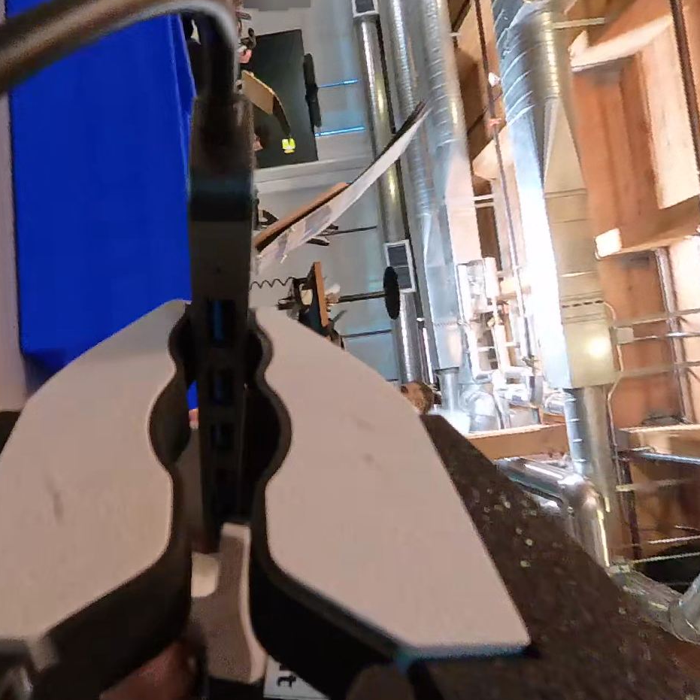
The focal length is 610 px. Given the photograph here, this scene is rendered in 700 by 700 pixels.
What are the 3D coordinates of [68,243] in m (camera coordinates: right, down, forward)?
(-0.158, -0.058, 0.310)

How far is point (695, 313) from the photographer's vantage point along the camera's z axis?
4.091m

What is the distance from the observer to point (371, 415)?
9.6cm

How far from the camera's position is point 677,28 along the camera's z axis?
3.107m

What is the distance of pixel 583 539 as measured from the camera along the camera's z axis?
12.075 ft

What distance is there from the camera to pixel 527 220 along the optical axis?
13.568 ft

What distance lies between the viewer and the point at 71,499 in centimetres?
7.2

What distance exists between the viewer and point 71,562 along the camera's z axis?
64mm

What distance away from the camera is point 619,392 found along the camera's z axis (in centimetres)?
455.3

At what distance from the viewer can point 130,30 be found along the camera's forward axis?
336 mm
